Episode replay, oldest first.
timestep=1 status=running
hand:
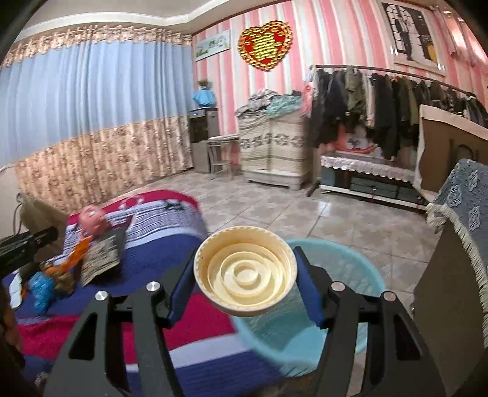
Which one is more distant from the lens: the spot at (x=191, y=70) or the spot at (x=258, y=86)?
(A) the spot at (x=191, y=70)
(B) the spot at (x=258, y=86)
A
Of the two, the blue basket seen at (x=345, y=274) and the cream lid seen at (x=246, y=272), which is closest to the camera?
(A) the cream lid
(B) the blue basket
A
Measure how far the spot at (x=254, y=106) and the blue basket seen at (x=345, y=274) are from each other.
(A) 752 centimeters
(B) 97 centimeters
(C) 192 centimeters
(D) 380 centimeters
C
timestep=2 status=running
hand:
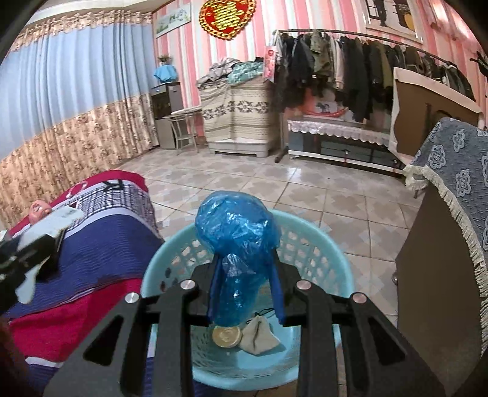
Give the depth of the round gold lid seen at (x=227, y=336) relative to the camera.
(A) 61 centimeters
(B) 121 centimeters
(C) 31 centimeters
C
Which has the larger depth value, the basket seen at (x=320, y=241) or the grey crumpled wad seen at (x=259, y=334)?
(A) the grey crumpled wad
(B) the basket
A
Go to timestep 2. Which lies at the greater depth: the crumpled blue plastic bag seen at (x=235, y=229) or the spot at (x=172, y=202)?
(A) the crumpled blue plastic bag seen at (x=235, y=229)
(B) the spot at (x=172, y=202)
B
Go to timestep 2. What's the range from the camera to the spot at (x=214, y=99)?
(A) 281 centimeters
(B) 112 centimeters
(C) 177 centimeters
C
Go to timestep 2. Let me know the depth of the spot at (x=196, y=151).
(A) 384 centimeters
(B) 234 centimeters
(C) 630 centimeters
B
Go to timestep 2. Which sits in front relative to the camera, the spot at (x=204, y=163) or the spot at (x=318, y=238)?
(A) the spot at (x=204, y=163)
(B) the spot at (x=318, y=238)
B
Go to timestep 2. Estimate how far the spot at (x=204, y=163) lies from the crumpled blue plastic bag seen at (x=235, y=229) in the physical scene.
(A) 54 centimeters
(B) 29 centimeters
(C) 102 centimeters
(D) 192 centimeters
D
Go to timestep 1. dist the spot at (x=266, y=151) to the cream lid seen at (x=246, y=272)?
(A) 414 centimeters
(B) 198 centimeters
B
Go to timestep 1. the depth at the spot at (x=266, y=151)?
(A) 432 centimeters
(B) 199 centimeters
B
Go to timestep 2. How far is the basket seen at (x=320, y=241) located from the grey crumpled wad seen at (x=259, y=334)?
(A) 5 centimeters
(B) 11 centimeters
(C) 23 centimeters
C
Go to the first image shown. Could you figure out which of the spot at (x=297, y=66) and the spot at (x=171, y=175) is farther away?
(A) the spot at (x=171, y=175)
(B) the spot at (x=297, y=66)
A
